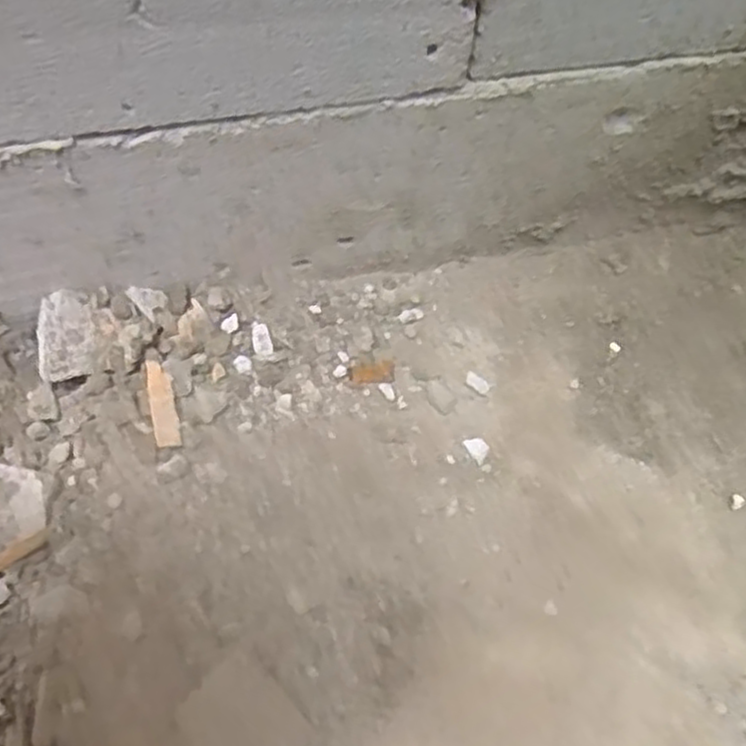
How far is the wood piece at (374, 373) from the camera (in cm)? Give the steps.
Edges: (349, 373), (394, 371)
Real span ≈ 3.3 cm
Span in the image = sqrt((394 - 349)^2 + (373 - 371)^2) = 45 px
Focal length ≈ 770 px
Distance from the camera = focal length * real span / span in the image = 770 * 3.3 / 45 = 56.5 cm
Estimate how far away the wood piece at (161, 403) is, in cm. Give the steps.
Edges: (154, 360), (170, 447)
Real span ≈ 5.9 cm
Span in the image = sqrt((170 - 154)^2 + (447 - 360)^2) = 88 px
Distance from the camera = focal length * real span / span in the image = 770 * 5.9 / 88 = 51.6 cm
